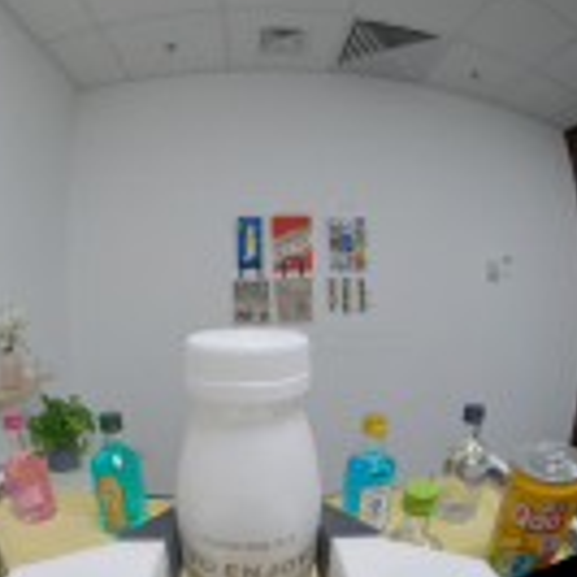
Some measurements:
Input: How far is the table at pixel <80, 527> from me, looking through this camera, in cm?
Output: 22.8 cm
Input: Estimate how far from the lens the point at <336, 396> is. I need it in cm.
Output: 200.2 cm
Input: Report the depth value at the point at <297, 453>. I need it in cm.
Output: 9.2 cm
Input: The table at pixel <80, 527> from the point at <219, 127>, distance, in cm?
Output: 206.0 cm
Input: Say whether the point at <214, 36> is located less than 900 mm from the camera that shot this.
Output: No
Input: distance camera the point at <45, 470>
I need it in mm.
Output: 239 mm
